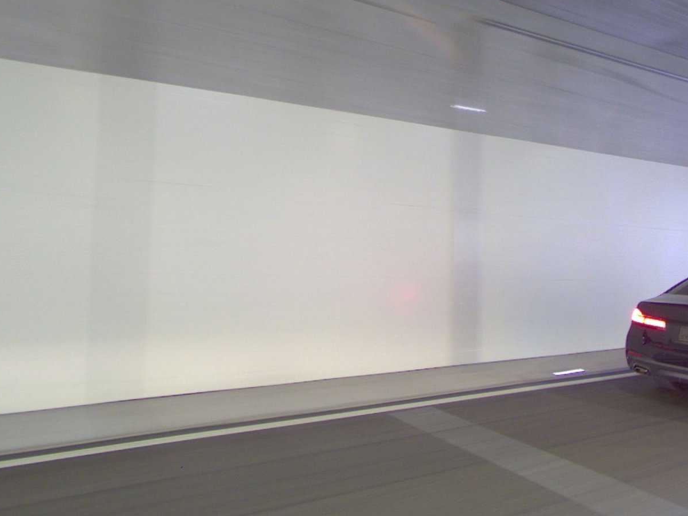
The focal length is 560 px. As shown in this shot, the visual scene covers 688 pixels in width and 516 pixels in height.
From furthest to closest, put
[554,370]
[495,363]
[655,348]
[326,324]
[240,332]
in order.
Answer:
[495,363] > [554,370] > [326,324] > [240,332] > [655,348]

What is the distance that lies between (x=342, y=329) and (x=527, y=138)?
3993mm

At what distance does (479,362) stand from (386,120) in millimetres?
3299

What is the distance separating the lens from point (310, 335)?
6.37 m

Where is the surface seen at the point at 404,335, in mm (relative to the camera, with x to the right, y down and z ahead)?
(758, 928, 7087)

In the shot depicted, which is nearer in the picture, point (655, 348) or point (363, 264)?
point (655, 348)

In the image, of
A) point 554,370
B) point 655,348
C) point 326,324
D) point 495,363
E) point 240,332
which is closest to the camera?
point 655,348

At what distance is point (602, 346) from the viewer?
544 centimetres

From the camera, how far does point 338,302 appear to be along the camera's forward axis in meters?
6.57

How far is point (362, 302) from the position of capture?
22.1 ft

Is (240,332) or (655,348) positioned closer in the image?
(655,348)

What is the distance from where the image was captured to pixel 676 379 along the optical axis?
16.1 ft

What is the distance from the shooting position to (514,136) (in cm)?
810

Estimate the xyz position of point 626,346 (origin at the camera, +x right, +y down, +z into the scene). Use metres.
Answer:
(2.57, 0.77, 5.24)

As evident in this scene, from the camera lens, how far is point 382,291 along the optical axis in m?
6.93

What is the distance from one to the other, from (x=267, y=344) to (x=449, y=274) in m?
2.67

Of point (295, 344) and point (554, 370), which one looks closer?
point (295, 344)

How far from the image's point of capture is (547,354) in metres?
8.41

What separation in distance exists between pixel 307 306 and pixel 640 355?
331cm

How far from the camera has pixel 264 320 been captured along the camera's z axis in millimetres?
6090

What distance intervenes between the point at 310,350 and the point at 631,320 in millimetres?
3251

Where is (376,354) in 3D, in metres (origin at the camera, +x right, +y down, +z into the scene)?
(0.39, 1.12, 6.87)

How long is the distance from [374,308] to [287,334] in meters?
1.17
